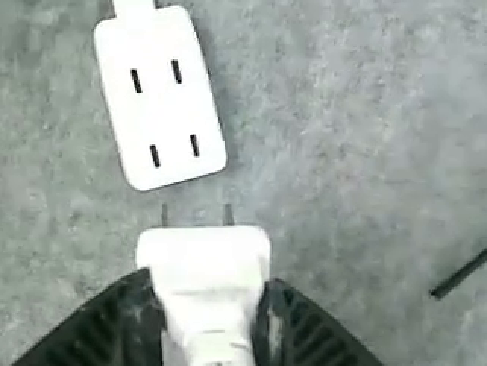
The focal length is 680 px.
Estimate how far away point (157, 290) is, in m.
0.124
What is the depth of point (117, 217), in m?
0.217
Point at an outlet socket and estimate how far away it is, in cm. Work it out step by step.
Location: (158, 99)
Edges: (104, 98), (207, 72)
Span in the image = sqrt((207 - 104)^2 + (98 - 72)^2) = 106 px
Actual span: about 3.0 cm
Distance from the camera = focal length * actual span / span in the image = 680 * 3.0 / 106 = 19.2 cm
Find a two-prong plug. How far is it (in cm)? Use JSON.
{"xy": [202, 266], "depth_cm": 12.7}
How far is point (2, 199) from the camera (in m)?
0.208
